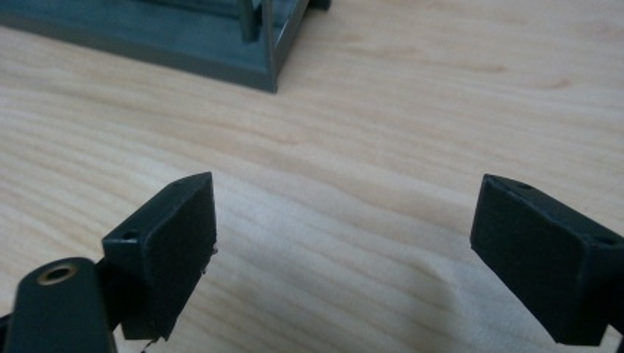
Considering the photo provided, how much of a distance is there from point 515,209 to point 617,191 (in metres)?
0.10

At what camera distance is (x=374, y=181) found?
136 mm

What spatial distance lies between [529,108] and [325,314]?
14.6 centimetres

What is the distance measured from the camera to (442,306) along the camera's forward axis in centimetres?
10.7

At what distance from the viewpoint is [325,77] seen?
0.583ft

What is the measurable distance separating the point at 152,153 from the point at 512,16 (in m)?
0.24

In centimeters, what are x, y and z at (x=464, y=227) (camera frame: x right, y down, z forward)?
(5.9, 2.0, 12.4)

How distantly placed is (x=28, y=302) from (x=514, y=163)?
0.17 m

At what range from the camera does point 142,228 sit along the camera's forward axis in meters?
0.06

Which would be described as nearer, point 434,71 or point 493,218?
point 493,218

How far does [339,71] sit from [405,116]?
0.05m

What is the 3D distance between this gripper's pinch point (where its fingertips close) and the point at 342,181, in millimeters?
25

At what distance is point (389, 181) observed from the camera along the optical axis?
137mm

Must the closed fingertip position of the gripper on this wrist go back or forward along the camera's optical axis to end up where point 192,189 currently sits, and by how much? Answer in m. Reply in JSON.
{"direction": "back", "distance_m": 0.031}

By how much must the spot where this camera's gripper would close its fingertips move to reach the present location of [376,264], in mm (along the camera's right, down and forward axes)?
(14, 25, 3)

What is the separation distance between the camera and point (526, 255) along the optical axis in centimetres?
7.5

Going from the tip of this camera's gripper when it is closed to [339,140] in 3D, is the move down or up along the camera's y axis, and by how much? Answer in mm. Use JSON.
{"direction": "up", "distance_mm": 23}

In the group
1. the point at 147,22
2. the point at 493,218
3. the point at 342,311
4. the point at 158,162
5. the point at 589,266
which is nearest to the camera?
the point at 589,266

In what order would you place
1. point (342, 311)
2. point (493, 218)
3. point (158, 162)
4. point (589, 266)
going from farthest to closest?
point (158, 162)
point (342, 311)
point (493, 218)
point (589, 266)

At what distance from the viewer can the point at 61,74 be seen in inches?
7.11

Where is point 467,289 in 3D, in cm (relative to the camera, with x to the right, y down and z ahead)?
(5.4, 3.9, 11.0)

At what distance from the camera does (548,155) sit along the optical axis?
145 millimetres

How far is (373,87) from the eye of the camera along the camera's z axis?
0.566 feet

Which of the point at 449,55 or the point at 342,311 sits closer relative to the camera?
the point at 342,311

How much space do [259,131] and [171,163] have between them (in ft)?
0.14

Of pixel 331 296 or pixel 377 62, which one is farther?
pixel 377 62

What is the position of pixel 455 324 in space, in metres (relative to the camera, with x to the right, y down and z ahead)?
(0.047, 0.048, 0.104)
